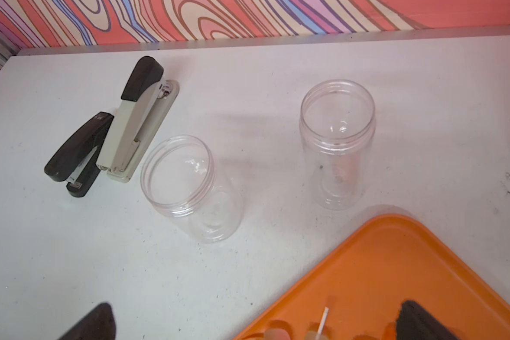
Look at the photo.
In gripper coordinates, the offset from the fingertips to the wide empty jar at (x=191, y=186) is 0.06 m to the left, 0.04 m down and 0.14 m forward.
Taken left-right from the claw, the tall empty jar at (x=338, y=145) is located 0.06 m to the right.
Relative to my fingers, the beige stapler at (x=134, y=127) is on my left.
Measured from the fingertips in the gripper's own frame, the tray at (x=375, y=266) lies 0.10 m to the right, 0.11 m down and 0.13 m forward.
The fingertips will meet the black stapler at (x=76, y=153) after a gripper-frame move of 0.22 m to the left, 0.07 m down and 0.25 m forward.
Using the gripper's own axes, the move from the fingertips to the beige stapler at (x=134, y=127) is 0.16 m to the left, 0.05 m down and 0.28 m forward.
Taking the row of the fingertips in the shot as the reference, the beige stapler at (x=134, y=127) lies above it.
